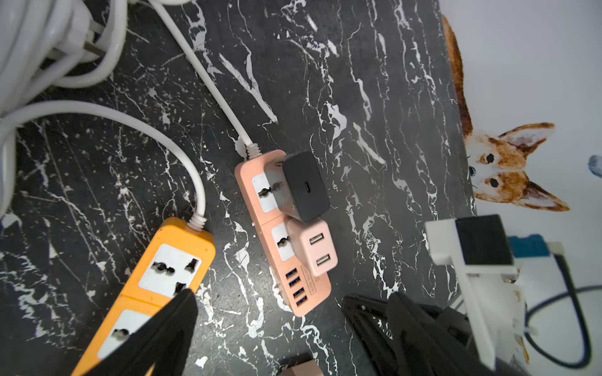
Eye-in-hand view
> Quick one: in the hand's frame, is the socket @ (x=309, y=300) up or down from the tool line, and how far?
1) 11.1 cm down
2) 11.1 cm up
1
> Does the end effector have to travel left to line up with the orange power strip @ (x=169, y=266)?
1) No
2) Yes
2
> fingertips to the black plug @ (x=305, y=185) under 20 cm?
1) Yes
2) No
1
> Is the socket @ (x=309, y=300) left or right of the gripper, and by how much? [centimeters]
1.5 cm to the right
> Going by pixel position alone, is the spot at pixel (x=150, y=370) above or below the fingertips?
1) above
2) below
2
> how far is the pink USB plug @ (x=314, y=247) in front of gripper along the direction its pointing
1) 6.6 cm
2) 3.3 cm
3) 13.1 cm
1
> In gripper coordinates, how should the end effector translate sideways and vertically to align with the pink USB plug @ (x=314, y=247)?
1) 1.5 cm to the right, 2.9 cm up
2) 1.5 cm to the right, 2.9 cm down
2
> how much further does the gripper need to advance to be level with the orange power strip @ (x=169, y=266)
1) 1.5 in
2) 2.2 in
2
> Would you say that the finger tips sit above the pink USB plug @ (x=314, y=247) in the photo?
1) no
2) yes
1
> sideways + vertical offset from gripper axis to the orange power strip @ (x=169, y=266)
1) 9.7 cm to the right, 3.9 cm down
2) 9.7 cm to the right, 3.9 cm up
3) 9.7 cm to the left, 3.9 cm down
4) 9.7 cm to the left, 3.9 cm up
3
